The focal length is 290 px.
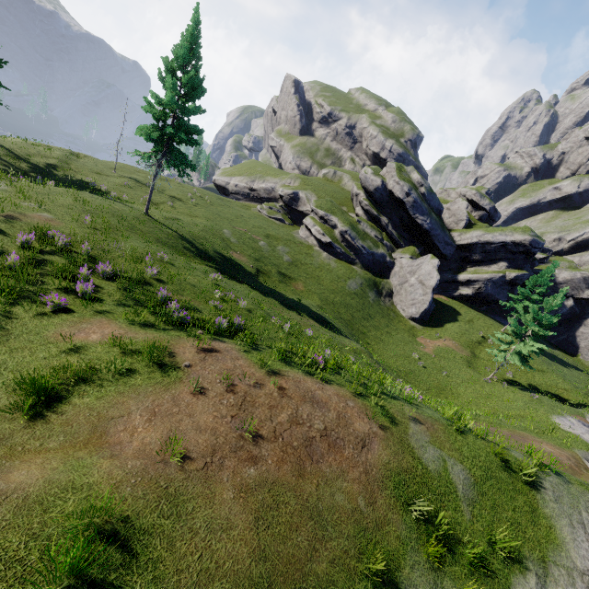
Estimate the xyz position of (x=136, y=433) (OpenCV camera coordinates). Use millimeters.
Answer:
(-3779, 3338, 7051)

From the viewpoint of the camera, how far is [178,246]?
24172 millimetres

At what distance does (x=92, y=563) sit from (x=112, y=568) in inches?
12.3

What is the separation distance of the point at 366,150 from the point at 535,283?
144 feet

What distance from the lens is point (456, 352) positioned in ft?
115

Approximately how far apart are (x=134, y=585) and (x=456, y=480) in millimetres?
9400

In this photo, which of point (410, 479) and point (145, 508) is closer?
point (145, 508)

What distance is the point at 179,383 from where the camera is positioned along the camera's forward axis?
28.6ft

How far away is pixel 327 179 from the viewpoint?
2287 inches

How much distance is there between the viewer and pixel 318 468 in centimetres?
805

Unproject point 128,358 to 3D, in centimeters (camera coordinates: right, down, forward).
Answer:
(-505, 194, 895)

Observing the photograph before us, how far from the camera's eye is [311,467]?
800 centimetres

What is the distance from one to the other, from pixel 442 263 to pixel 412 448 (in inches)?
1737

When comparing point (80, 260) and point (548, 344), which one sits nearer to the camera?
point (80, 260)

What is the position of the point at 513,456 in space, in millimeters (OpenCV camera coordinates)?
(8454, 6283, 11391)

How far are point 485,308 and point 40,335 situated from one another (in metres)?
60.3

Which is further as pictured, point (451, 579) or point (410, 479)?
point (410, 479)

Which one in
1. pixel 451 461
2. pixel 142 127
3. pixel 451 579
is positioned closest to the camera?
pixel 451 579

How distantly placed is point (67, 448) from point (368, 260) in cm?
4117

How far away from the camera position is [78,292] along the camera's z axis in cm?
1139

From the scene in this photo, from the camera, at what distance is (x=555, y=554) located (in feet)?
29.3

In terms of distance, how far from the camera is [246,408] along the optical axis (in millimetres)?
8734

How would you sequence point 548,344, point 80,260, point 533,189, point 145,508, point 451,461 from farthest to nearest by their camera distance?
point 533,189 > point 548,344 > point 80,260 > point 451,461 > point 145,508
